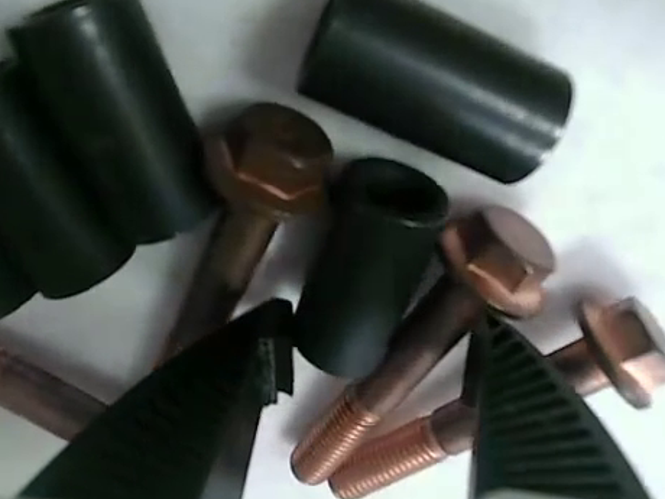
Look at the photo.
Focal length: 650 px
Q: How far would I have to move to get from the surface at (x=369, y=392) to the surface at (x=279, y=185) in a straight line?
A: Taking depth into account, the surface at (x=369, y=392) and the surface at (x=279, y=185) are 2.0 in apart.
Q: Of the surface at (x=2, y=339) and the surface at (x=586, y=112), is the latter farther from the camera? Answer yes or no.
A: No.
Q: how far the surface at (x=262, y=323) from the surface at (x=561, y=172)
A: The surface at (x=262, y=323) and the surface at (x=561, y=172) are 2.4 in apart.
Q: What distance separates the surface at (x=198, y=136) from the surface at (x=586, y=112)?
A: Measured in 3D, the distance from the surface at (x=198, y=136) to the surface at (x=586, y=112) is 2.5 in.
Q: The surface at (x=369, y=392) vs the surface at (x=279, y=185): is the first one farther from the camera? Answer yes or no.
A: Yes.
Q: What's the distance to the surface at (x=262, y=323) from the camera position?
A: From where the picture was taken, the surface at (x=262, y=323) is about 4.8 in away.
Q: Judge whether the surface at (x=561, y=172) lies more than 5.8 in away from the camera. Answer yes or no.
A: No.
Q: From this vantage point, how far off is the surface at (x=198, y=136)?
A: The estimated depth of the surface at (x=198, y=136) from the camera is 4.2 in.
